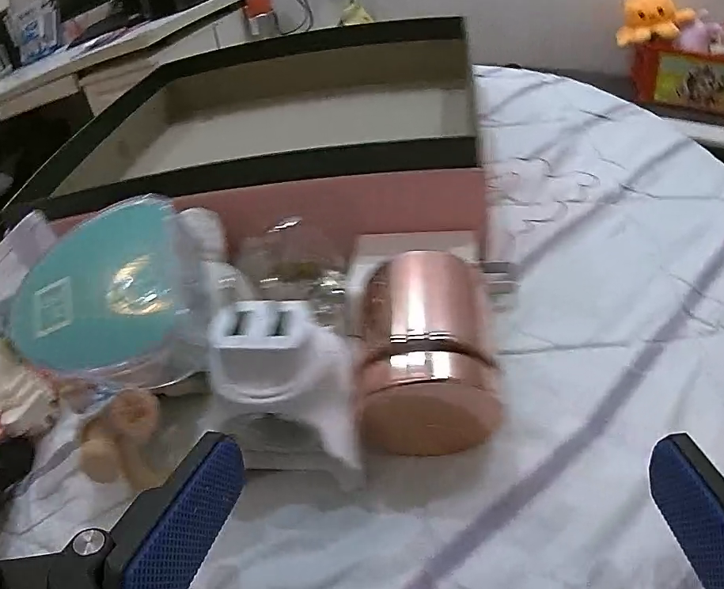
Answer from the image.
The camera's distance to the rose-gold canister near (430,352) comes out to 5.3 inches.
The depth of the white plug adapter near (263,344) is 5.1 inches.
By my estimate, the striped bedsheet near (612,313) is 6.8 inches from the camera.
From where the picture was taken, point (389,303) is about 5.9 inches away.
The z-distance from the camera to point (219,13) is 46.0 inches.
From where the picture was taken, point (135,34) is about 38.6 inches away.
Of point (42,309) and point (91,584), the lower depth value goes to point (91,584).
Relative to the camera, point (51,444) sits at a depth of 7.0 inches.
